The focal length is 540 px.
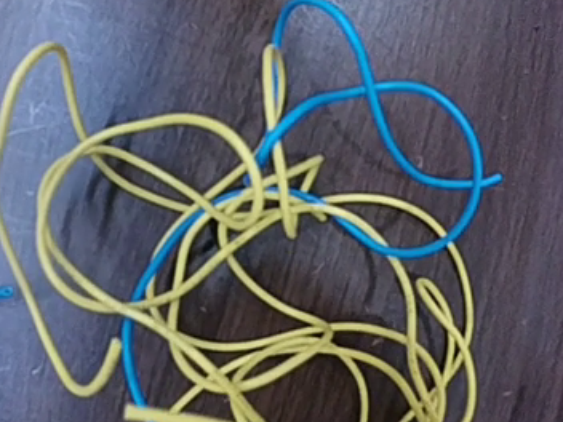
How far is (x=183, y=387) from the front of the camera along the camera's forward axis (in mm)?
130

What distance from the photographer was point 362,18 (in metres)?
0.14

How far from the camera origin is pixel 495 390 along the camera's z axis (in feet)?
0.48

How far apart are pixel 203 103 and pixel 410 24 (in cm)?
6.3

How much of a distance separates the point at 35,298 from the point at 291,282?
65mm

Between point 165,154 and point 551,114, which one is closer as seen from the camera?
point 165,154

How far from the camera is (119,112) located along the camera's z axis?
0.13 m

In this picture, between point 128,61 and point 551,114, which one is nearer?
point 128,61

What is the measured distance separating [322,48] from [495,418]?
117mm

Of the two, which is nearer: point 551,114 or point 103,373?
point 103,373

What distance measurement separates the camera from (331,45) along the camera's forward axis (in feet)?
0.46

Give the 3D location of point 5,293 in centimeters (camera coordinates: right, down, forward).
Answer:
(-6.9, 2.0, 12.3)

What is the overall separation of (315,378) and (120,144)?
3.05 inches

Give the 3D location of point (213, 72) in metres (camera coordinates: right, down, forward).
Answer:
(-0.017, -0.035, 0.135)

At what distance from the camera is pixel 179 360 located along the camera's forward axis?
12.8 cm

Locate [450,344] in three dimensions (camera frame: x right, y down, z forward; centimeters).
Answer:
(4.7, 3.6, 14.2)

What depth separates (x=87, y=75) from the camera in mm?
129

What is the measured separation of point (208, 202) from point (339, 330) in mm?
47

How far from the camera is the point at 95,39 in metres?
0.13

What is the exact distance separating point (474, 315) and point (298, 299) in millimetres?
51

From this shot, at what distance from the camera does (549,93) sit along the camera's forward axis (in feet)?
0.50
